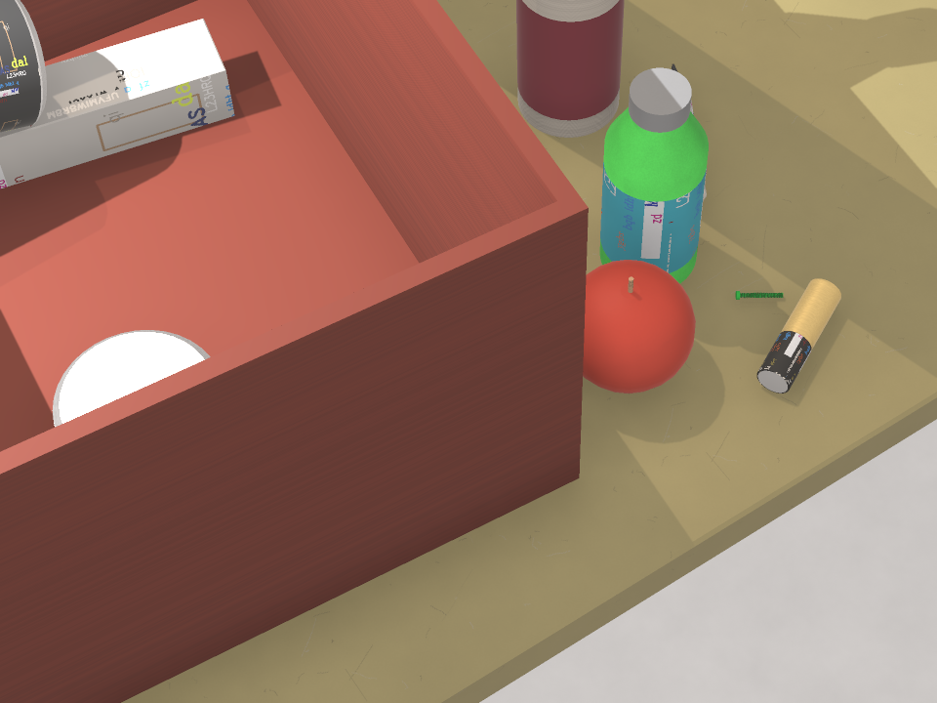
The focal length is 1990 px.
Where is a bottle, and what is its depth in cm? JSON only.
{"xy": [654, 177], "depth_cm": 97.8}
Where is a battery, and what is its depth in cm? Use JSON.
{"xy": [798, 336], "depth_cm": 101.6}
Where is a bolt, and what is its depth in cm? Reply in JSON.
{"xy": [758, 295], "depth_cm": 105.0}
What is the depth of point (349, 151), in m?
1.104
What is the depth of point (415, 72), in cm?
92.3
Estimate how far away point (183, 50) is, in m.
1.104
